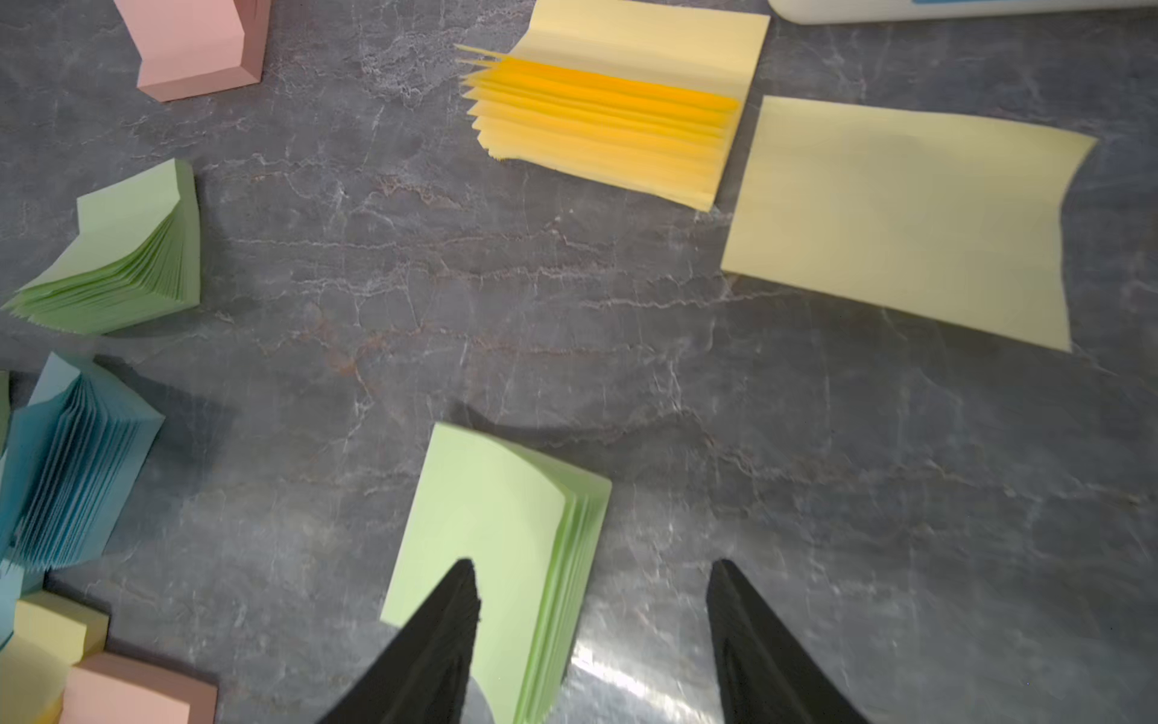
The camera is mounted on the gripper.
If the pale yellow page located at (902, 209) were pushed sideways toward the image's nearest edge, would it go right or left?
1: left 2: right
2
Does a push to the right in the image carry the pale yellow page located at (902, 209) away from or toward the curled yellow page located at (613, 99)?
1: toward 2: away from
2
